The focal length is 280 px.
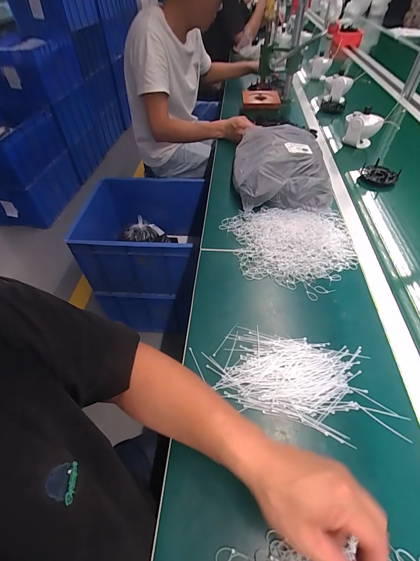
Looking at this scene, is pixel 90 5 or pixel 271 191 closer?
pixel 271 191

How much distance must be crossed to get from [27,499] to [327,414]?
0.36m

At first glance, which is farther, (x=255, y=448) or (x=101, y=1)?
(x=101, y=1)

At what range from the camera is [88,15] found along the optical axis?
160.0cm

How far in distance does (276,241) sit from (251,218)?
0.11 meters

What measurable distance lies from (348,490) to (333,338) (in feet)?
0.88

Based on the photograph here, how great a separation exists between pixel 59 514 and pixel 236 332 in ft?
1.10

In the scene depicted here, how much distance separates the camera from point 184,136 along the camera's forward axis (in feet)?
3.44

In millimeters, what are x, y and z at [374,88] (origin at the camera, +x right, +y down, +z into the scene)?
(730, -852, 1233)

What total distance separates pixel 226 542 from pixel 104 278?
91.3 centimetres

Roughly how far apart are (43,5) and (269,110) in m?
1.43

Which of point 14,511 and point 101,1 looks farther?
point 101,1

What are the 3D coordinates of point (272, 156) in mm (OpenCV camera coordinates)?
(171, -337, 759)

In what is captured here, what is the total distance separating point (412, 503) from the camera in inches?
13.19

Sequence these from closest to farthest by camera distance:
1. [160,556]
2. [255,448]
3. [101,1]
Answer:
[255,448]
[160,556]
[101,1]

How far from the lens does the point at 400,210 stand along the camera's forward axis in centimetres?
71.9

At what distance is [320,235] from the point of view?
25.04 inches

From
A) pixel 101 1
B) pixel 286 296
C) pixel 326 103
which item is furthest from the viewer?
pixel 101 1

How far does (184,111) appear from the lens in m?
1.29

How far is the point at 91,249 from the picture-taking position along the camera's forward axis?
935 mm

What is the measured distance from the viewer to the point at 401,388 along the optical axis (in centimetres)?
42.6

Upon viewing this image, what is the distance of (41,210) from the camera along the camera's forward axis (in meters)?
1.84

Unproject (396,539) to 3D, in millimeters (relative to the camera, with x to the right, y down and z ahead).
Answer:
(211, 292, 314)
